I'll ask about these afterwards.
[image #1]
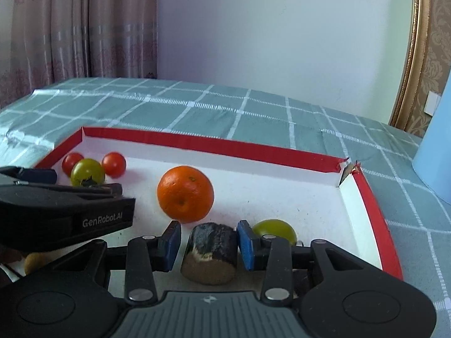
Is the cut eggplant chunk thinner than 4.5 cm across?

Yes

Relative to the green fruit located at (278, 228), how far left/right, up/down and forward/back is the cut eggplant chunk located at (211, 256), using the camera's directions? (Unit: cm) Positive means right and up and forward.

-5, -1, -4

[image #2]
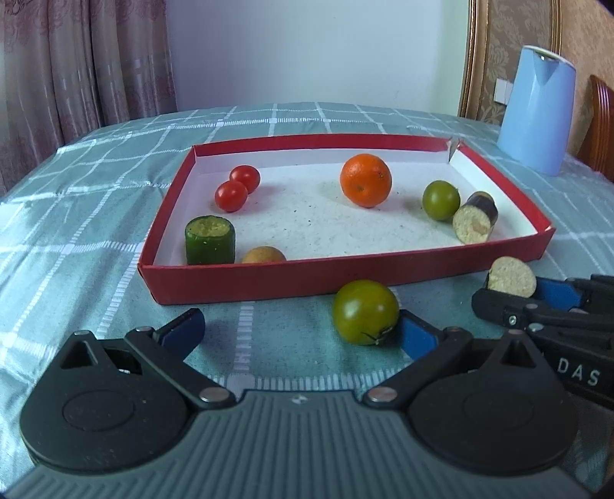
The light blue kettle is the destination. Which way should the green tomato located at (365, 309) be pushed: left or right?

right

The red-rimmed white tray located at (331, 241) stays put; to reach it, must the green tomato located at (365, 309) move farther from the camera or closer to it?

farther

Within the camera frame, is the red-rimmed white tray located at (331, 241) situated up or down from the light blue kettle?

down

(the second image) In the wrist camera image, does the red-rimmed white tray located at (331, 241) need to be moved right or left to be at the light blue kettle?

right

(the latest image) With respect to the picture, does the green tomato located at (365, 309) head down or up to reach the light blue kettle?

up

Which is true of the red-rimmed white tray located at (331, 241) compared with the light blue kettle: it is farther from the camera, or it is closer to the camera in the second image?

closer

